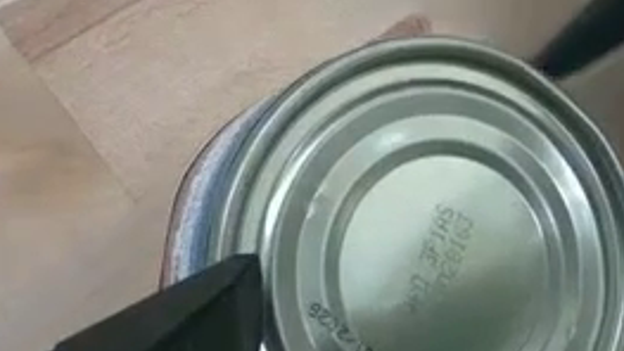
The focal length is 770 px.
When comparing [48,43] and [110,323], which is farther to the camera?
[48,43]

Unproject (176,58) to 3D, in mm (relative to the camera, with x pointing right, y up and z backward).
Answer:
(-26, 24, -160)

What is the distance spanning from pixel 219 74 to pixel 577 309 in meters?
0.085

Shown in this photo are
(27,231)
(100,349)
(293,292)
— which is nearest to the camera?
(100,349)

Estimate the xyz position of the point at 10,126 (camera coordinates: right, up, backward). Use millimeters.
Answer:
(-54, 9, -151)

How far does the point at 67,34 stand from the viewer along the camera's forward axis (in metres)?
0.155

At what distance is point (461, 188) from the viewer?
128mm

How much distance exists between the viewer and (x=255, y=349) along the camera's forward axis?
4.23 inches

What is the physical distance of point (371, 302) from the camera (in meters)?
0.121

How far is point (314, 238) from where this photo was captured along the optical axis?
0.389 feet

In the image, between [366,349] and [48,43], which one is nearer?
[366,349]

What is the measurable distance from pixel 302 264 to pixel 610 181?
60 mm

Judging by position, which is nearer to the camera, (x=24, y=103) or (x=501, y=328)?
(x=501, y=328)

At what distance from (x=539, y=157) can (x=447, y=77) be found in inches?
0.88

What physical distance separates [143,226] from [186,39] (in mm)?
39

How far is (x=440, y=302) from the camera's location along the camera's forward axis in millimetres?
125

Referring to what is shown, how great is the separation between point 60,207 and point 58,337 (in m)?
0.024

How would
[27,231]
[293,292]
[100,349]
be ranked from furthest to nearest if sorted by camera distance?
1. [27,231]
2. [293,292]
3. [100,349]

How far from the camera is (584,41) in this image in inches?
6.10

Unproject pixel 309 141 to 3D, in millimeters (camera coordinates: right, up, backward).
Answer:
(0, 5, -121)

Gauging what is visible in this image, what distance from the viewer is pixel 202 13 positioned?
0.163 m

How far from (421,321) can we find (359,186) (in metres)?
0.024

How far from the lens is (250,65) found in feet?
0.539
